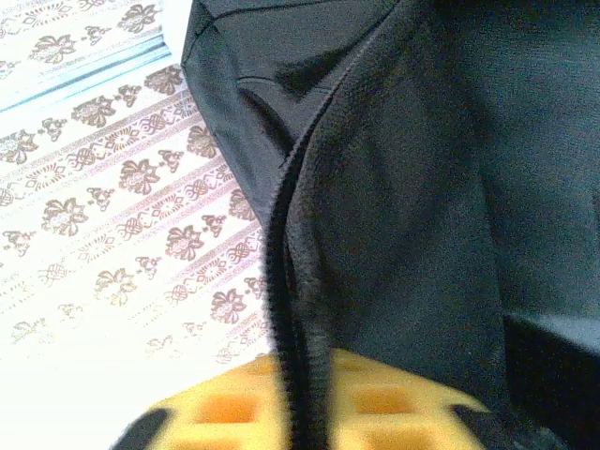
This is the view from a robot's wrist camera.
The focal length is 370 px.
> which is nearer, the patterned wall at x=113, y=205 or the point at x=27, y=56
The point at x=27, y=56, it seems.
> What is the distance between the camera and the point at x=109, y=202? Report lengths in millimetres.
The depth is 623 millimetres.
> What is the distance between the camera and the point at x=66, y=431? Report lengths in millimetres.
I'd say 563 millimetres.
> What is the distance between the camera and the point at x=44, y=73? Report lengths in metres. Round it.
0.57 metres or so.
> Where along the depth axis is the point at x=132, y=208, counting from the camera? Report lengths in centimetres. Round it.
Somewhere near 63 centimetres.
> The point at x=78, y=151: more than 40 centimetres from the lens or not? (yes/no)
yes
